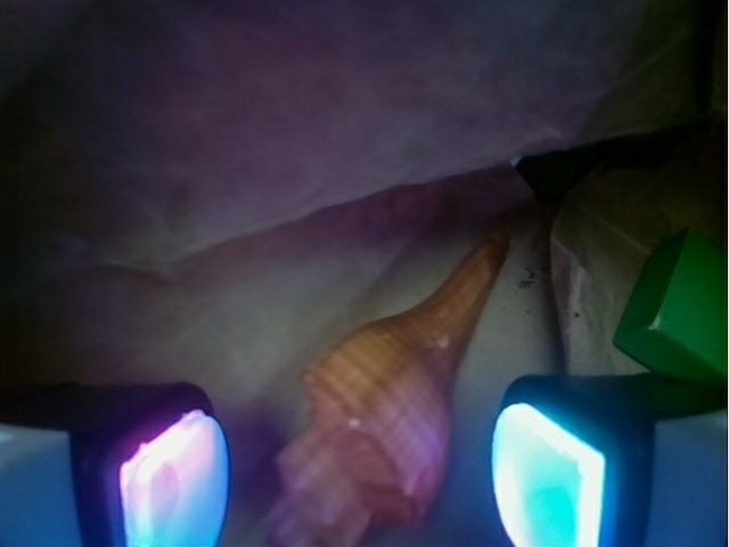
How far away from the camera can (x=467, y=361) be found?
0.285 feet

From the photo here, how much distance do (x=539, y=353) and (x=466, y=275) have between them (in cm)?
2.5

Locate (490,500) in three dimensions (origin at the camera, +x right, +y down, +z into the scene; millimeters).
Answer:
(30, 46, 75)

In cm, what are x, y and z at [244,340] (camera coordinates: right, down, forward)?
(-2.3, 1.4, 8.4)

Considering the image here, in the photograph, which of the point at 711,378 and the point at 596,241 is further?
the point at 596,241

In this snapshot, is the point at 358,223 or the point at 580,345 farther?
the point at 358,223

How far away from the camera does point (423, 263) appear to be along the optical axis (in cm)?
9.5

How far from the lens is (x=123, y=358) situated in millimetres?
73

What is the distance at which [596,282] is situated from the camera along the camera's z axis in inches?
3.40

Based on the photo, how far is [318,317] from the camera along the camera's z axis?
0.089m

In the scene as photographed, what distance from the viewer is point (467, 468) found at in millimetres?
78

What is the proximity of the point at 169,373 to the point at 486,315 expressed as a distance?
7.3 cm

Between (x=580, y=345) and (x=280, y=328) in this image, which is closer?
(x=580, y=345)

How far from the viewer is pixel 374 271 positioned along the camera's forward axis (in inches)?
3.63

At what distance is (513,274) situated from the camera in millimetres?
94

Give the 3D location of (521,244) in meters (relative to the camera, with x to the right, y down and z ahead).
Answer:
(0.045, -0.009, 0.096)

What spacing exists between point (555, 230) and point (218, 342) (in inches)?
3.28

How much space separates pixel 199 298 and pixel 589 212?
0.095 metres

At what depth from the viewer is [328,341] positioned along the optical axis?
0.295ft

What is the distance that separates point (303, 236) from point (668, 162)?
0.284 feet
